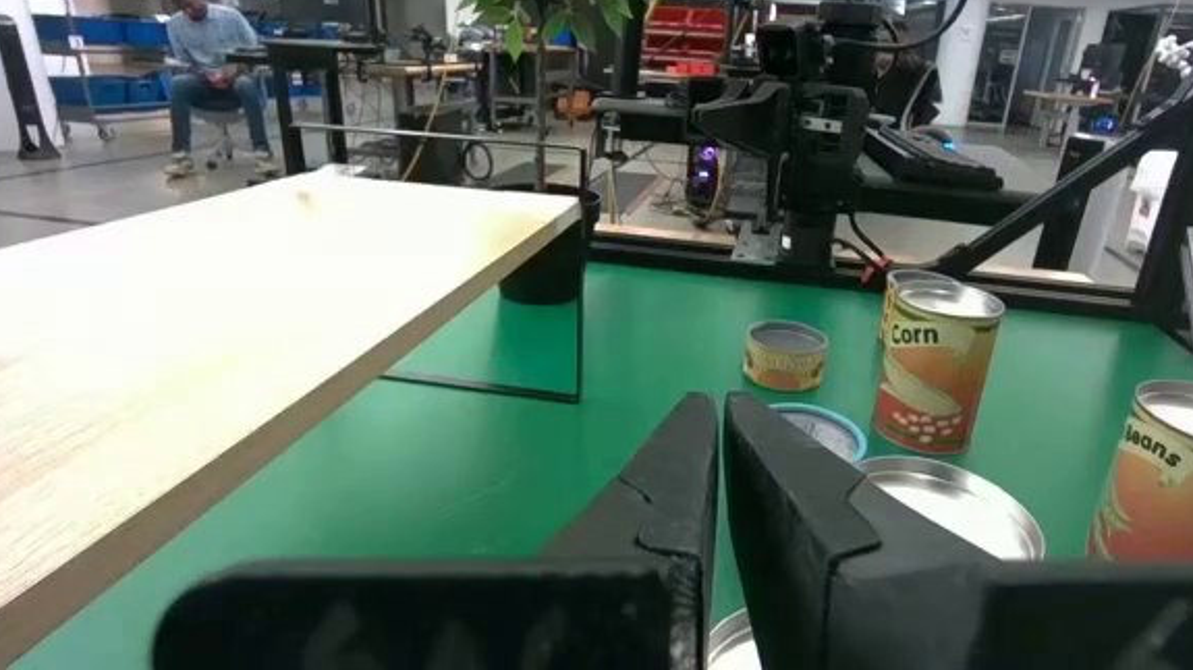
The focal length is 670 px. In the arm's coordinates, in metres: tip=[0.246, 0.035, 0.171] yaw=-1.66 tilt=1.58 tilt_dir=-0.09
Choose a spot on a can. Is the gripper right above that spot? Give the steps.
Can: at (947, 316)
Spot straight below the gripper: below the image
Error right in the image: about 0.173 m
Error up in the image: about 0.295 m
Image right, in the arm's axes = (cos(yaw), sin(yaw)) = (cos(-1.66), sin(-1.66)) = (-0.089, -0.996)
Image up, in the arm's axes = (-sin(yaw), cos(yaw)) = (0.996, -0.089)
Move = error right * image right + error up * image up = 0.173 * (-0.089, -0.996) + 0.295 * (0.996, -0.089) = (0.278, -0.199) m
Target = tip + move = (0.246, 0.035) + (0.278, -0.199) = (0.524, -0.164) m
Length of the move = sqrt(0.278^2 + (-0.199)^2) = 0.342 m
Lined up (within 0.02 m)? 0.342 >= 0.02, so no
